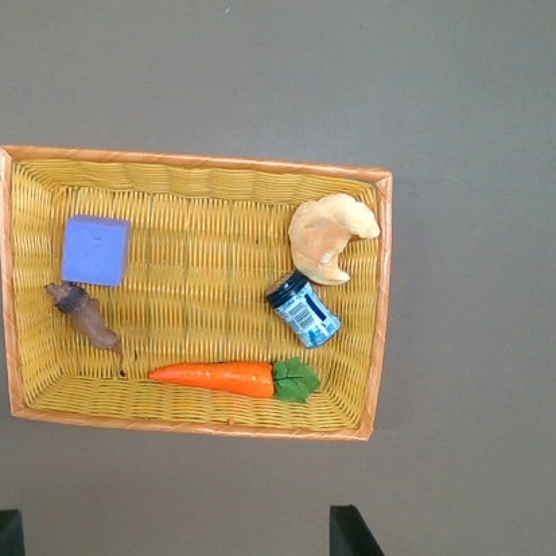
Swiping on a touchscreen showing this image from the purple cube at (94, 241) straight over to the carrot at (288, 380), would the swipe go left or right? Right.
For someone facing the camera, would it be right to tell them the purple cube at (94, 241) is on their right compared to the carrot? Yes.
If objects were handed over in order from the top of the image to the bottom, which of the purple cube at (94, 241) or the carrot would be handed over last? The carrot.
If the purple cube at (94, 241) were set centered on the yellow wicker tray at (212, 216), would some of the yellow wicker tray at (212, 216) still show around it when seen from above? Yes.
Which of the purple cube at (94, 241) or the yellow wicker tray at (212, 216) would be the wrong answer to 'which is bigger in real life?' The purple cube.
